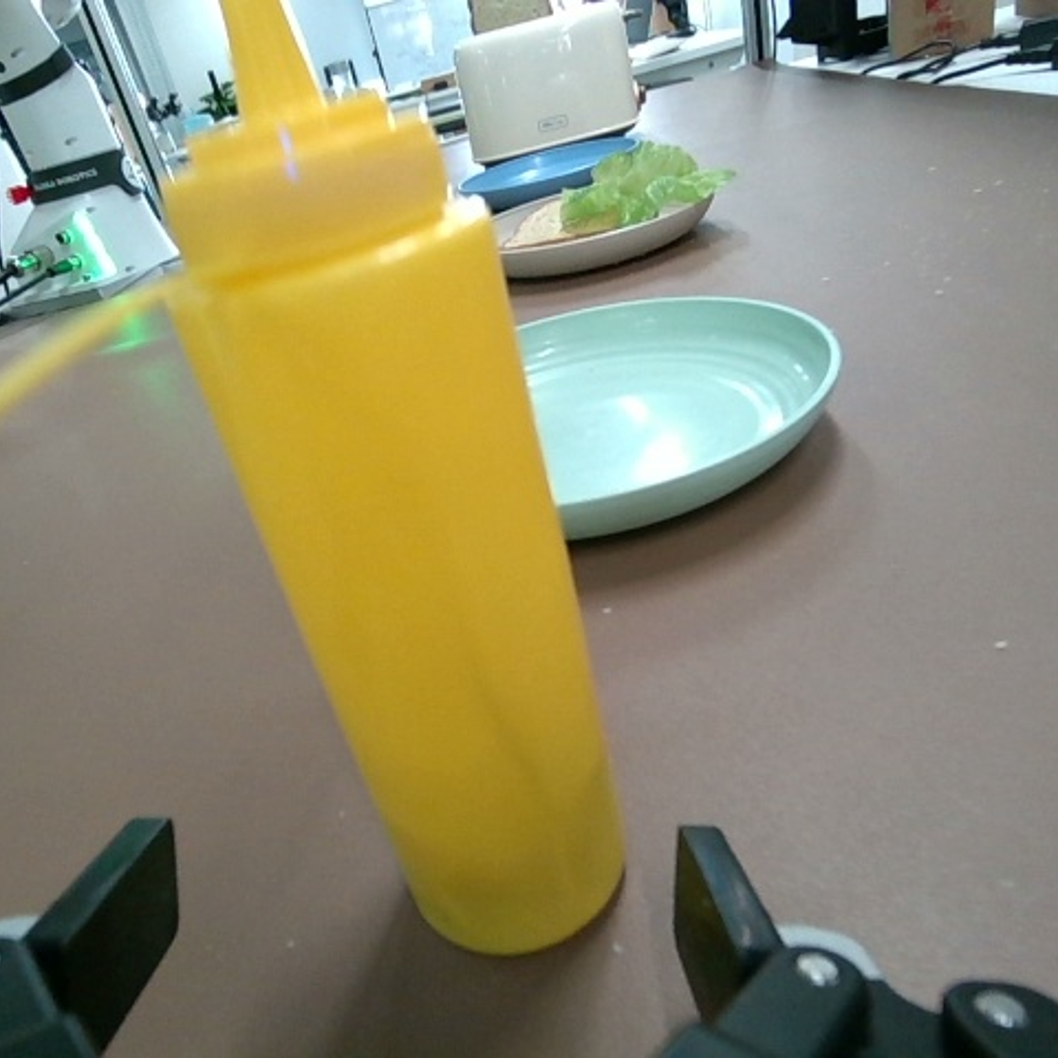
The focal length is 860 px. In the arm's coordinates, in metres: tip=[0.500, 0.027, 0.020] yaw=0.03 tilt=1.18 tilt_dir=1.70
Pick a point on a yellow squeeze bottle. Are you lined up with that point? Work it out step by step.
Yellow squeeze bottle: at (340, 307)
Where the gripper would land if lowered straight down: (434, 843)
Offset right in the image: about 0.020 m, ignoring height (the point only appears left of the landing spot because of the viewpoint)
Offset up in the image: about -0.010 m, ignoring height (the point only appears above the landing spot because of the viewpoint)
Image right, in the arm's axes = (cos(yaw), sin(yaw)) = (cos(0.03), sin(0.03)) = (1.000, 0.030)
Image up, in the arm's axes = (-sin(yaw), cos(yaw)) = (-0.030, 1.000)
Move = offset right * image right + offset up * image up = 0.020 * (1.000, 0.030) + (-0.010) * (-0.030, 1.000) = (0.020, -0.009) m
New position = tip + move = (0.500, 0.027) + (0.020, -0.009) = (0.520, 0.018) m
Length of the move = sqrt(0.020^2 + (-0.009)^2) = 0.022 m
Lined up (within 0.02 m)? 0.022 >= 0.02, so no
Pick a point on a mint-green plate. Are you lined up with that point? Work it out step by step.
Mint-green plate: at (668, 397)
Where the gripper would land if lowered straight down: (434, 843)
Offset right in the image: about 0.089 m
Offset up in the image: about 0.232 m
Image right, in the arm's axes = (cos(yaw), sin(yaw)) = (cos(0.03), sin(0.03)) = (1.000, 0.030)
Image up, in the arm's axes = (-sin(yaw), cos(yaw)) = (-0.030, 1.000)
Move = offset right * image right + offset up * image up = 0.089 * (1.000, 0.030) + 0.232 * (-0.030, 1.000) = (0.082, 0.235) m
New position = tip + move = (0.500, 0.027) + (0.082, 0.235) = (0.582, 0.262) m
Length of the move = sqrt(0.082^2 + 0.235^2) = 0.249 m
Lined up (within 0.02 m)? 0.249 >= 0.02, so no
